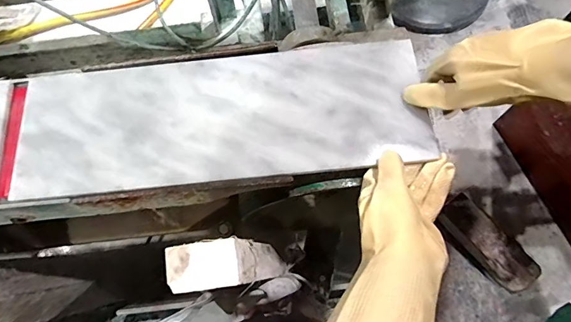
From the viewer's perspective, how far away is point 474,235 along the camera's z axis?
1.058m

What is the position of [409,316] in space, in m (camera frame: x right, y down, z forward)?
(0.094, 0.118, 0.305)

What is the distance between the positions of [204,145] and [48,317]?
467 mm

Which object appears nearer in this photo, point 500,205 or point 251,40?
point 251,40

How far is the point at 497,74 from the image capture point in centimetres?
34.6

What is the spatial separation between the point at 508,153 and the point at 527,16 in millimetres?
570

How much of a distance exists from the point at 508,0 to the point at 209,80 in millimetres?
1432

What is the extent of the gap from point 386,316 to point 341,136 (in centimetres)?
19.0

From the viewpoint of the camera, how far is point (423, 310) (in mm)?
311

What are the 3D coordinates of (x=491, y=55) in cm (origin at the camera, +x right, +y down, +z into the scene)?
(18.2, -9.3, 35.3)

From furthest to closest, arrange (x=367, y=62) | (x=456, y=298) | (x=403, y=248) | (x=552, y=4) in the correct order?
(x=552, y=4)
(x=456, y=298)
(x=367, y=62)
(x=403, y=248)

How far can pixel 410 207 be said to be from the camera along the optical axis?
35.4 cm

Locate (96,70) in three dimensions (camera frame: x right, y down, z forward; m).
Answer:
(-0.224, -0.107, 0.470)

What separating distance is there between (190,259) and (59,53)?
107.6cm

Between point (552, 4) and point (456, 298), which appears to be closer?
point (456, 298)

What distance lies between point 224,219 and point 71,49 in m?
0.886

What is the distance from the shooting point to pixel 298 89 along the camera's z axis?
0.447 meters

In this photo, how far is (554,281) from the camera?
1.088 metres

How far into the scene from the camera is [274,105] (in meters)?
0.441

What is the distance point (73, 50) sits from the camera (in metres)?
1.221

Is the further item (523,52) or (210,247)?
(210,247)

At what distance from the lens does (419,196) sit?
41.0 cm

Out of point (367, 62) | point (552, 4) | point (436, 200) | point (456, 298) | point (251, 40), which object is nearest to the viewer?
point (436, 200)
